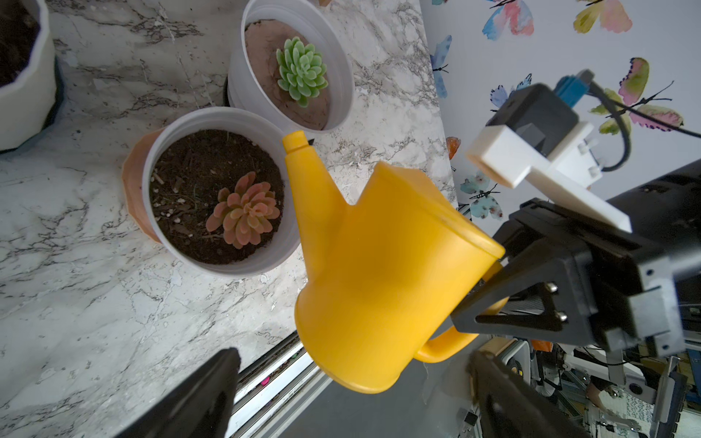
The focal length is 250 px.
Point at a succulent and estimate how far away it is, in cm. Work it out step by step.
Pixel: (303, 70)
Edge pixels: (282, 88), (317, 52)
Size in pixels = sqrt((317 - 282)**2 + (88 - 52)**2) = 50 px
Physical size ~ 5.3 cm
Depth = focal length * physical size / size in pixels = 250 * 5.3 / 50 = 26.5 cm
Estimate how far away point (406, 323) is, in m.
0.141
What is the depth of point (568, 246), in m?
0.141
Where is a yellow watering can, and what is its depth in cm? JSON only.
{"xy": [402, 292], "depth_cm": 13.5}
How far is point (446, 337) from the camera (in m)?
0.182
